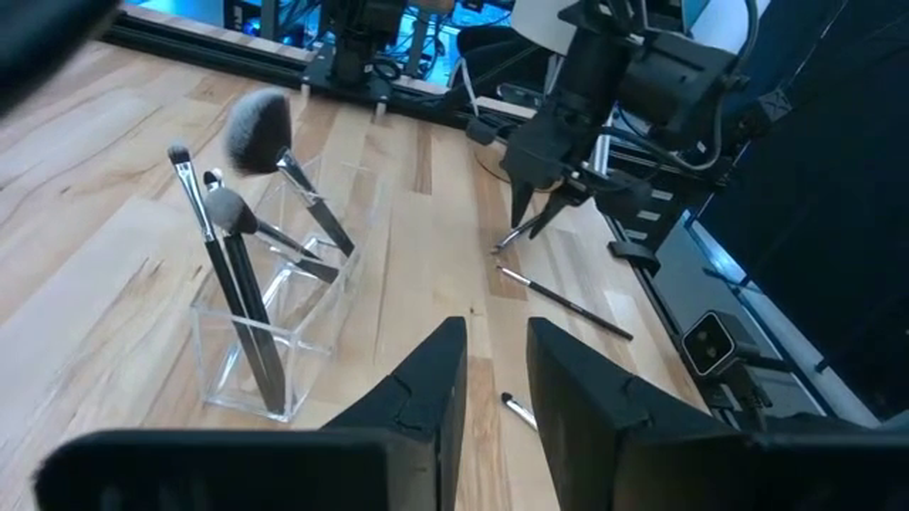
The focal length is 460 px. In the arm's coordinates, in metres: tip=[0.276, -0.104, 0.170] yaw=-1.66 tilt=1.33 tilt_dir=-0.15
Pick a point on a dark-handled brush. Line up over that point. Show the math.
Dark-handled brush: at (260, 129)
Spot straight below the gripper: below the picture
Offset right in the picture ≈ -0.126 m
Offset up in the picture ≈ 0.207 m
Picture right, in the arm's axes = (cos(yaw), sin(yaw)) = (cos(-1.66), sin(-1.66)) = (-0.089, -0.996)
Picture up, in the arm's axes = (-sin(yaw), cos(yaw)) = (0.996, -0.089)
Move = offset right × picture right + offset up × picture up = -0.126 × (-0.089, -0.996) + 0.207 × (0.996, -0.089) = (0.217, 0.107) m
New position = tip + move = (0.276, -0.104) + (0.217, 0.107) = (0.493, 0.003) m
Length of the move = √(0.217² + 0.107²) = 0.242 m
Lined up before moving (within 0.02 m)? 0.242 ≥ 0.02, so no
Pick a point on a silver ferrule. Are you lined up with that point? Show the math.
Silver ferrule: at (185, 168)
Spot straight below the gripper: below the picture
Offset right in the picture ≈ -0.140 m
Offset up in the picture ≈ 0.139 m
Picture right, in the arm's axes = (cos(yaw), sin(yaw)) = (cos(-1.66), sin(-1.66)) = (-0.089, -0.996)
Picture up, in the arm's axes = (-sin(yaw), cos(yaw)) = (0.996, -0.089)
Move = offset right × picture right + offset up × picture up = -0.140 × (-0.089, -0.996) + 0.139 × (0.996, -0.089) = (0.151, 0.127) m
New position = tip + move = (0.276, -0.104) + (0.151, 0.127) = (0.427, 0.023) m
Length of the move = √(0.151² + 0.127²) = 0.197 m
Lined up (within 0.02 m)? 0.197 ≥ 0.02, so no
